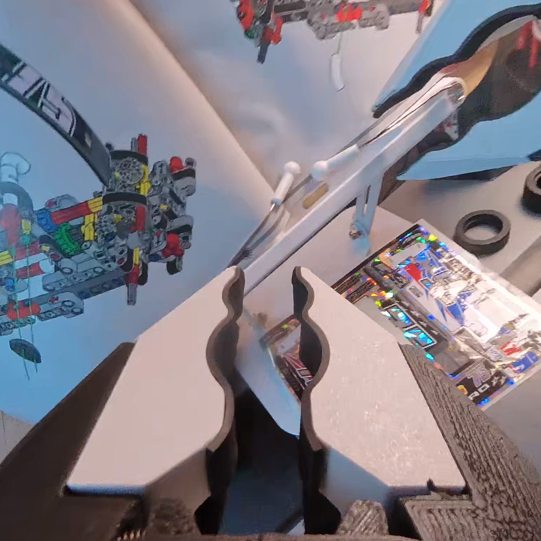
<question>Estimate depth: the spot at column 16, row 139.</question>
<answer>0.148m</answer>
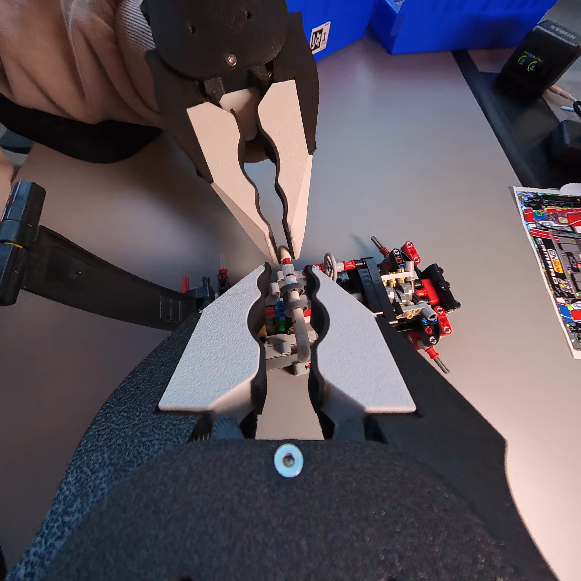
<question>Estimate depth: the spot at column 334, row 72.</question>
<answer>0.373m</answer>
